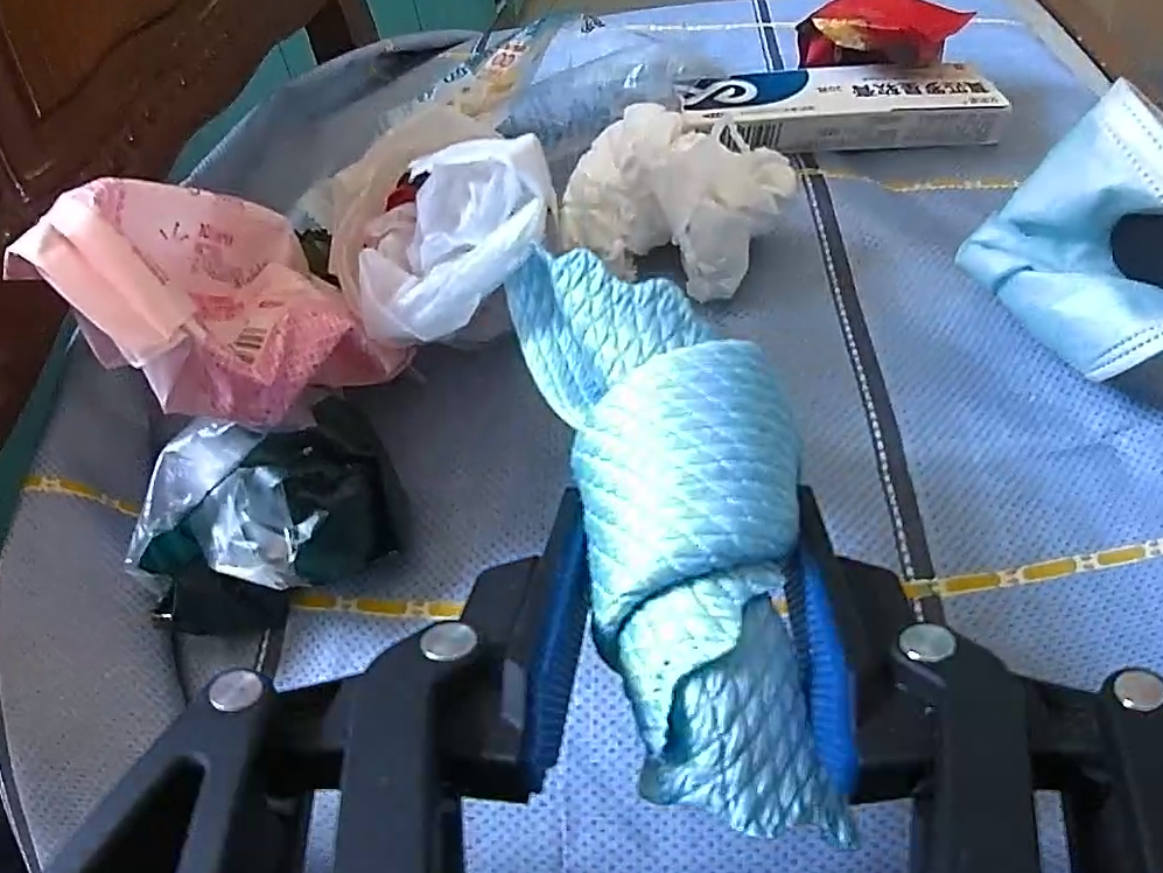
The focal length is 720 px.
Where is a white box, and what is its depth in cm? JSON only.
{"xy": [845, 104], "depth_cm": 25.6}
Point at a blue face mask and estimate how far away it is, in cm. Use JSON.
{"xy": [1046, 262], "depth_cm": 16.5}
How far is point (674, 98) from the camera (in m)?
0.263
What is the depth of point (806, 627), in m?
0.090
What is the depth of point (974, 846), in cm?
4.6
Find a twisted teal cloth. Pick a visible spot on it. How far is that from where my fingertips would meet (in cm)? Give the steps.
Where the fingertips would meet: at (683, 517), depth ≈ 13.1 cm
Twisted teal cloth: at (684, 456), depth ≈ 10.2 cm
Forward = object depth − fingertip depth = 10.2 − 13.1 = -2.9 cm
Right of the fingertips ≈ 0.0 cm
Down from the fingertips ≈ -1.7 cm
Distance = √(forward² + right² + down²) = √((-2.9)² + 0.0² + (-1.7)²) = 3.4 cm
